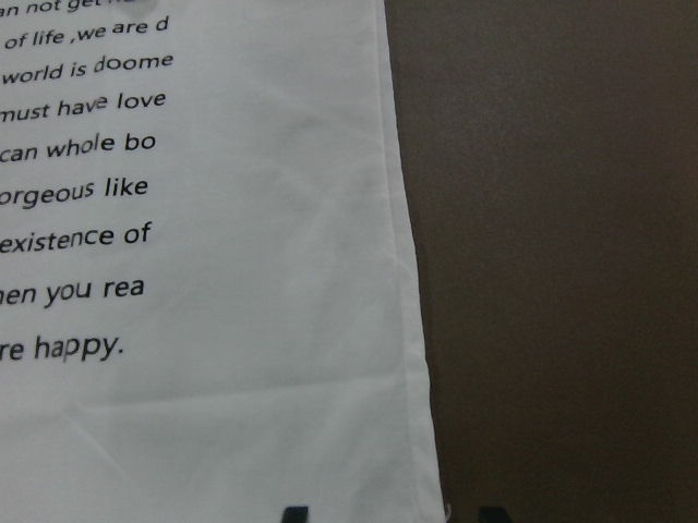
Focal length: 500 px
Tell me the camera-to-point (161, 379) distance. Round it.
0.18 meters

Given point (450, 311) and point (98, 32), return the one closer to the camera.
point (450, 311)

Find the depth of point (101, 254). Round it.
0.20 meters

